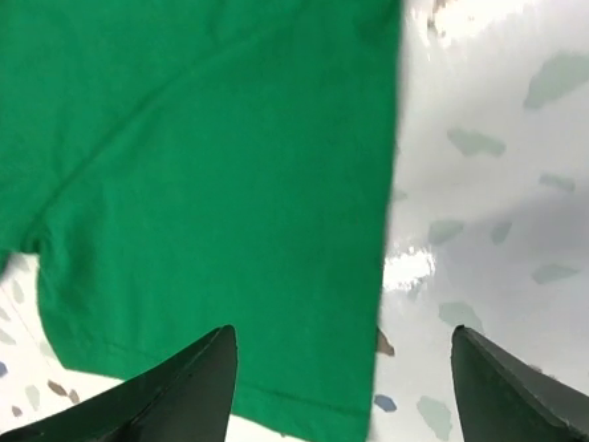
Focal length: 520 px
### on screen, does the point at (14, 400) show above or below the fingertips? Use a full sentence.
In the picture, the point at (14, 400) is below the fingertips.

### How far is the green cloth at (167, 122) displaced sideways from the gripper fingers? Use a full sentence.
The off-center distance of the green cloth at (167, 122) from the gripper centerline is 6.8 cm left.

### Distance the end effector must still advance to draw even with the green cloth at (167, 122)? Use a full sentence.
Looking down the gripper's axis, the fingertips are behind the green cloth at (167, 122) by 9.2 cm.

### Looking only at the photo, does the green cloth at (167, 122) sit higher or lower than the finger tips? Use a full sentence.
The green cloth at (167, 122) is higher in the photo.

